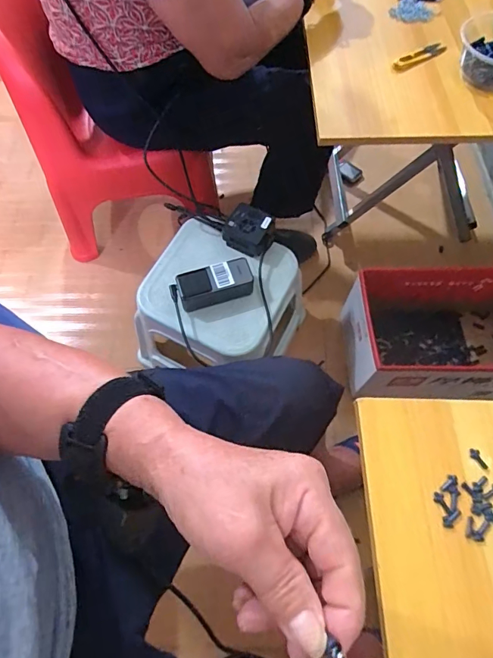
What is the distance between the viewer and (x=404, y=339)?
3.411 ft

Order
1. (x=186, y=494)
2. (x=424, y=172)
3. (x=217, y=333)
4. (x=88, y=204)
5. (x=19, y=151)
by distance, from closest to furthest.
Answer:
(x=186, y=494) < (x=217, y=333) < (x=88, y=204) < (x=424, y=172) < (x=19, y=151)

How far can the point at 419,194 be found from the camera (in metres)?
1.20

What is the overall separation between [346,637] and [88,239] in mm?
1087

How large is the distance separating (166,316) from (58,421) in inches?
19.85

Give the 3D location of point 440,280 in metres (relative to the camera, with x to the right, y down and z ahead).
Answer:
(0.396, -0.105, 0.915)

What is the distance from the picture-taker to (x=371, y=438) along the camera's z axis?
1.496 feet

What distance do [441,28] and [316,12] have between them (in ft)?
0.74

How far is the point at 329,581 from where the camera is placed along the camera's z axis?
22.3 centimetres

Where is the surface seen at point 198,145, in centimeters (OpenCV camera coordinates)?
(-10.5, -39.8, 89.1)

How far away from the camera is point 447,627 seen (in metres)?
0.39

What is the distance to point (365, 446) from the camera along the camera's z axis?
0.45 meters

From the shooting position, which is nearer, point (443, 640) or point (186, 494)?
point (186, 494)

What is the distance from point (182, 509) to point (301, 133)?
33.36 inches

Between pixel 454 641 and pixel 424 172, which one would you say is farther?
pixel 424 172

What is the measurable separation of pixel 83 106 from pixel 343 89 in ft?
1.83

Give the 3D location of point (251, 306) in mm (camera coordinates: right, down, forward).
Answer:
(7, -44, 787)

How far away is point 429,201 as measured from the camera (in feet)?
3.91

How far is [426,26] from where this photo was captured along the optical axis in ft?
2.49

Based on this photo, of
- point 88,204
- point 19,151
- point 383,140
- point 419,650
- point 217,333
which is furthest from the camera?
point 19,151

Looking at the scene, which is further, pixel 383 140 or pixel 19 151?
pixel 19 151

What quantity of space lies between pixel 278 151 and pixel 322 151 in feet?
0.31

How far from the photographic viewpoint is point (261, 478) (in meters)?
0.23
